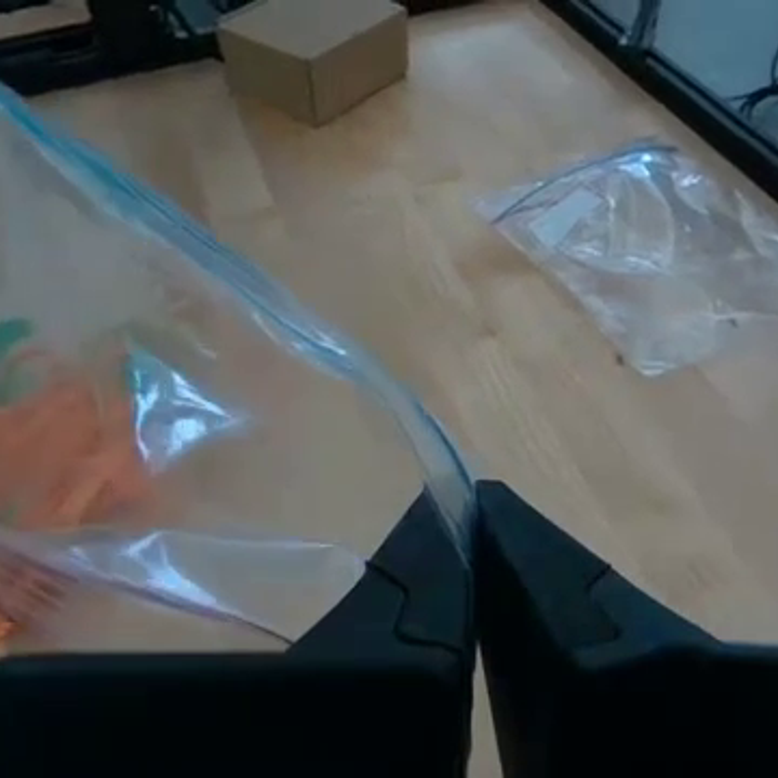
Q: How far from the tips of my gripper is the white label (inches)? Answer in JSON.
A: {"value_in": 13.6}
